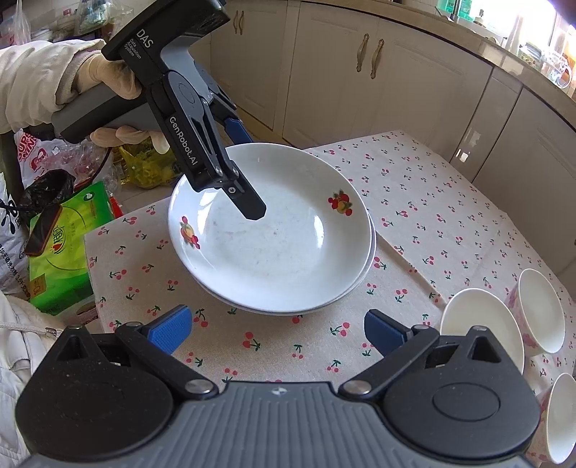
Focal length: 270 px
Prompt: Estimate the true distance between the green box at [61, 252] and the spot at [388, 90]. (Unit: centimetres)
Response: about 100.3 centimetres

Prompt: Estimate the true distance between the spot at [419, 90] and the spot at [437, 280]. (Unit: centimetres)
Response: about 62.1 centimetres

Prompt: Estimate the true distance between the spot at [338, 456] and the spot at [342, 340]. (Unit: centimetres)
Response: about 19.2 centimetres

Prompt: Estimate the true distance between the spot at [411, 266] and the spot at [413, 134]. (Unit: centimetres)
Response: about 61.3 centimetres

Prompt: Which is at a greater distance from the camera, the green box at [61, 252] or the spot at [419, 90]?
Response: the spot at [419, 90]

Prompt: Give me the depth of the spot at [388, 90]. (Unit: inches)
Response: about 26.7 inches

